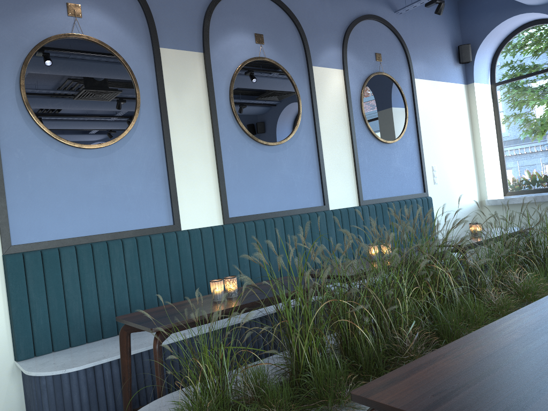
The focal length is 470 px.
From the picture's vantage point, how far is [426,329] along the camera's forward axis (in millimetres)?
2297

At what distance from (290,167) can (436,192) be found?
248 cm

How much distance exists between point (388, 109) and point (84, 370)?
4378mm

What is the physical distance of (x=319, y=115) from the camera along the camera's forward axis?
197 inches

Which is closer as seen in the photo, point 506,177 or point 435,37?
point 435,37

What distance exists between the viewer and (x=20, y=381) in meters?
3.15

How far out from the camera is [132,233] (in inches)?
144

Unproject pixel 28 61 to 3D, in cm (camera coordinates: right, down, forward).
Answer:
(-171, -100, 329)

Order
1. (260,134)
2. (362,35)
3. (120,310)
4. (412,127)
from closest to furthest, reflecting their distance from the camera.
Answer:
(120,310)
(260,134)
(362,35)
(412,127)

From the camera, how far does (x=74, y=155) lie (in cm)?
346

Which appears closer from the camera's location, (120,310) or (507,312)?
(507,312)

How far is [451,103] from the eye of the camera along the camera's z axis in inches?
260

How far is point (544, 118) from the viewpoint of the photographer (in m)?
6.57

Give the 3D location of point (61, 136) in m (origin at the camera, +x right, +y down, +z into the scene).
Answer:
(-1.52, -0.49, 3.40)

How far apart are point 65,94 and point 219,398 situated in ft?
8.57

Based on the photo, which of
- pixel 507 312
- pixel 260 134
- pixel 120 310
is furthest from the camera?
pixel 260 134

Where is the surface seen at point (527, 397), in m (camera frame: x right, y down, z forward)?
(0.58, 0.44, 1.09)

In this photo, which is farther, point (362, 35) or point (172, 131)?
point (362, 35)

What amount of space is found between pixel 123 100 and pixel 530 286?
3124 millimetres

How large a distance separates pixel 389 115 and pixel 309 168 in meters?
1.51

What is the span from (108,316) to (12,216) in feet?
3.13

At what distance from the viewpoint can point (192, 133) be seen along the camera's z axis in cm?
408

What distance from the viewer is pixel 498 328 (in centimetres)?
162
